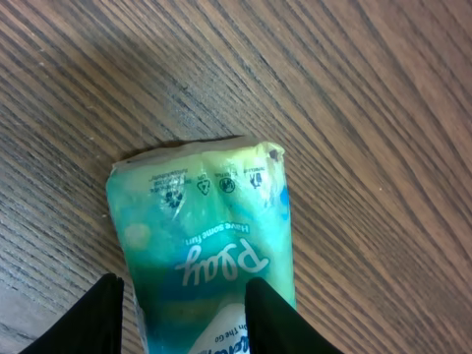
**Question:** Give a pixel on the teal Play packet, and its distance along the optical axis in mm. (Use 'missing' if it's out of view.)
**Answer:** (200, 236), 90 mm

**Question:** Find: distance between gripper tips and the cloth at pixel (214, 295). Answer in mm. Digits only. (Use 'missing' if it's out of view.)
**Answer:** missing

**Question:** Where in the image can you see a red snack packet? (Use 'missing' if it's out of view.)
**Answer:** missing

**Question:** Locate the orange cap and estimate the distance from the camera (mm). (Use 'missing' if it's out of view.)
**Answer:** missing

